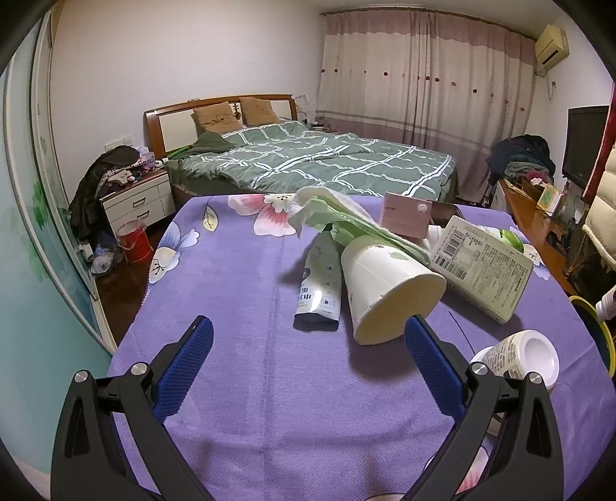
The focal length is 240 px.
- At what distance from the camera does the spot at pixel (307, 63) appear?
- 2.525 m.
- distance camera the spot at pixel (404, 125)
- 2.509 m.
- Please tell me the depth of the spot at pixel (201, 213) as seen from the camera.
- 0.350 m.
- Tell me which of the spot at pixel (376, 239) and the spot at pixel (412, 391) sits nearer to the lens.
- The spot at pixel (412, 391).
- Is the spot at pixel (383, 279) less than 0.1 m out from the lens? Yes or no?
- No.
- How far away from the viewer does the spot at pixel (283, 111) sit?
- 2.572 m.
